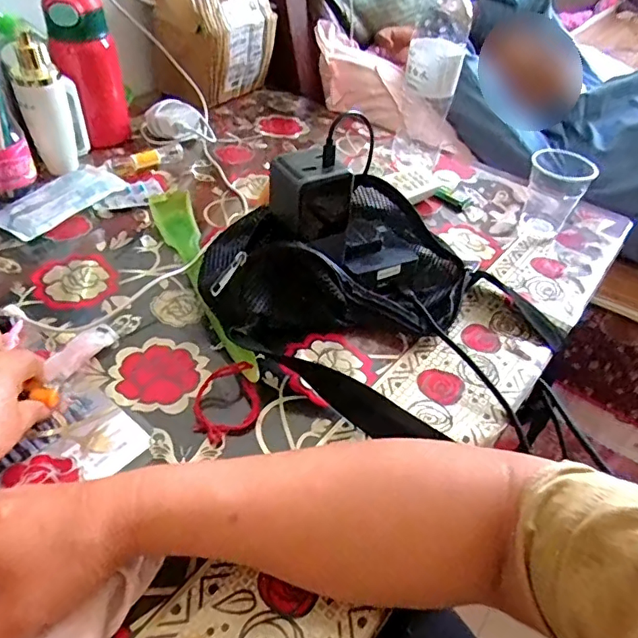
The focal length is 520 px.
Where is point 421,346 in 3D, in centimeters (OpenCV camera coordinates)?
(9.0, 2.4, 46.0)

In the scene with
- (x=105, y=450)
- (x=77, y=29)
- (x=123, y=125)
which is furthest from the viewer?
(x=123, y=125)

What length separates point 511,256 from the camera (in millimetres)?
572

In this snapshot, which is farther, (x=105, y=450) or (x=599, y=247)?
(x=599, y=247)

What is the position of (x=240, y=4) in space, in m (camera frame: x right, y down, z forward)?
(-0.109, -0.437, 0.726)

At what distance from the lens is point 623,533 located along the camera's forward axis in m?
0.240

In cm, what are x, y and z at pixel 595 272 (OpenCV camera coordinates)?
(29.5, -4.9, 55.6)

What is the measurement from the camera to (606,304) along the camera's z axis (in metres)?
0.788

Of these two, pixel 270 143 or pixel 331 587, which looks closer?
pixel 331 587

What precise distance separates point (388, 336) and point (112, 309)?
0.806ft

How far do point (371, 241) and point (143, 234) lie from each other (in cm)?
23.9

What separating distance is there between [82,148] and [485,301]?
0.513m

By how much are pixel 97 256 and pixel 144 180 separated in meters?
0.146

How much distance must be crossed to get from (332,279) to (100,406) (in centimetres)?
20.8

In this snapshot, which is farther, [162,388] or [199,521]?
[162,388]

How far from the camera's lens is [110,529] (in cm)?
26.4

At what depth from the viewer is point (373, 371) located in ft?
1.429

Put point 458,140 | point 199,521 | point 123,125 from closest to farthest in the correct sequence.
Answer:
1. point 199,521
2. point 123,125
3. point 458,140

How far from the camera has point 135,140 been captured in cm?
70.9

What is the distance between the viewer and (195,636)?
28.7cm

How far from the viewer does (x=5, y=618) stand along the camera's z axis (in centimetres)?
24.2

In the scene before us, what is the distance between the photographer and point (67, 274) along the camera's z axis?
19.46 inches

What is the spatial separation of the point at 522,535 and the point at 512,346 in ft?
0.744
